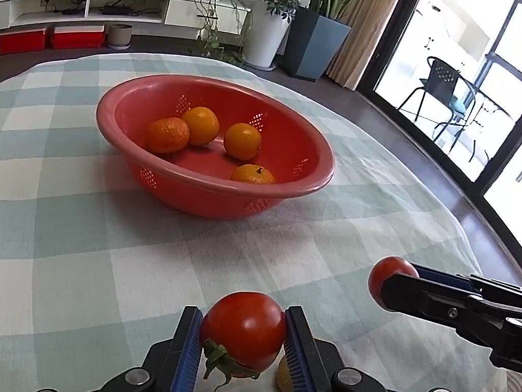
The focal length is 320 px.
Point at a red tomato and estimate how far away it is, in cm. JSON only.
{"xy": [244, 330], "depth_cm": 10.3}
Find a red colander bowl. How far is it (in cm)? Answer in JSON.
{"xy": [292, 188], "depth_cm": 19.6}
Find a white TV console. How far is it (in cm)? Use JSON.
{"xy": [88, 8], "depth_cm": 134.5}
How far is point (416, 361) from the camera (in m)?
0.207
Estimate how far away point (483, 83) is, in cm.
199.6
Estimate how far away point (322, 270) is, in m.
0.244
